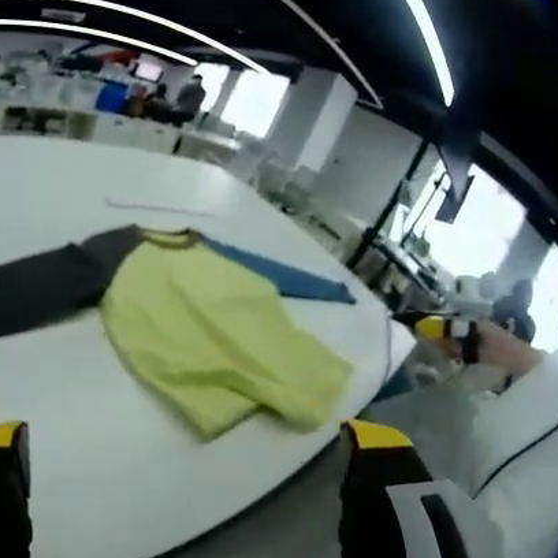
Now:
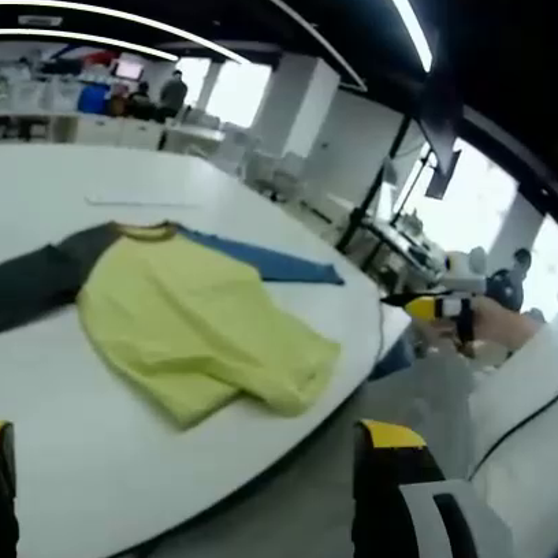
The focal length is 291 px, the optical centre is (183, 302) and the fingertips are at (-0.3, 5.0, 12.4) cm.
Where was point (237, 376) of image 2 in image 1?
[257, 391]
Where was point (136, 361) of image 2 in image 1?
[160, 371]
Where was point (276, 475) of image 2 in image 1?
[293, 486]
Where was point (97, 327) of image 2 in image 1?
[121, 334]
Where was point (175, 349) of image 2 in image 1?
[198, 361]
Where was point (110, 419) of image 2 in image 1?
[132, 428]
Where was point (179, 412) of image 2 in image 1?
[202, 424]
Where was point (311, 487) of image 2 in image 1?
[322, 499]
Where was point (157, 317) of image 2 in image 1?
[180, 328]
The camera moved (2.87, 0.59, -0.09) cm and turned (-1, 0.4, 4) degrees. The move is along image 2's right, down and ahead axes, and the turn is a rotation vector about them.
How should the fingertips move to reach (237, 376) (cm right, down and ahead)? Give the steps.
Match in image 1: (257, 391)
Lens distortion: too large to triangulate
Depth by eye ≈ 30.8 cm
Right of the camera ≈ 5.9 cm
Down from the camera ≈ 8.1 cm
From the fingertips = (right, down, depth) − fingertips = (5.9, 8.1, 30.8) − (-0.3, 5.0, 12.4) = (6.2, 3.1, 18.4) cm
Is that point where the fingertips would close? no
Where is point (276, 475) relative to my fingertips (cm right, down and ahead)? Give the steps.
Match in image 1: (293, 486)
Lens distortion: too large to triangulate
Depth by eye ≈ 26.6 cm
Right of the camera ≈ 10.3 cm
Down from the camera ≈ 18.9 cm
From the fingertips = (right, down, depth) − fingertips = (10.3, 18.9, 26.6) − (-0.3, 5.0, 12.4) = (10.6, 13.9, 14.2) cm
Is that point where the fingertips would close? no
